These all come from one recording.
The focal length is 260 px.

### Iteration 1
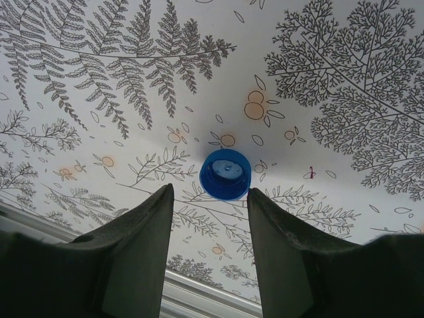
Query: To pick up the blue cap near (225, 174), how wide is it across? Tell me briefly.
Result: Around 3.1cm, I'd say.

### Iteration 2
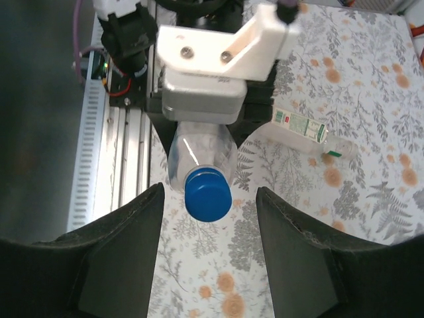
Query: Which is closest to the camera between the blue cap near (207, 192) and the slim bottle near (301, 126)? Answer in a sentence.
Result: The blue cap is closest.
